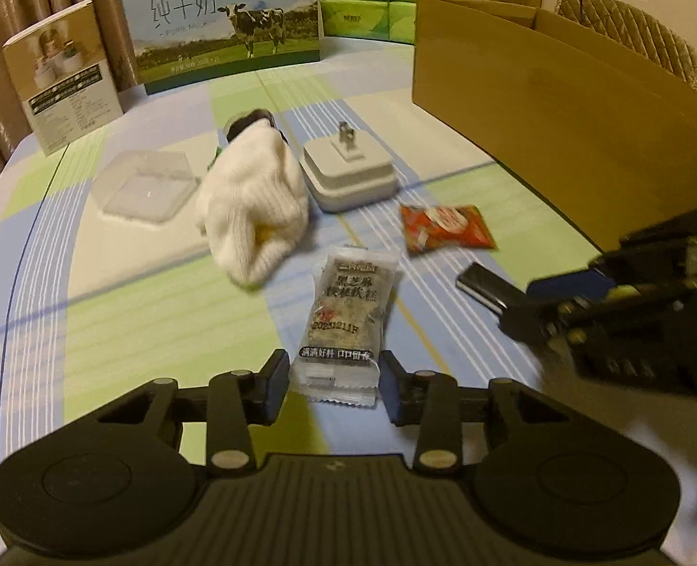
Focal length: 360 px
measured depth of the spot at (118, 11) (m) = 0.316
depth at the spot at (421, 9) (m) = 0.271
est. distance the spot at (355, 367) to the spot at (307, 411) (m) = 0.039
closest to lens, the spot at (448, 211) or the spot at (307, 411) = spot at (307, 411)
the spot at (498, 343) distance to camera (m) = 0.189
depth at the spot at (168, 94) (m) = 0.415
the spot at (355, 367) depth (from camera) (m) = 0.151
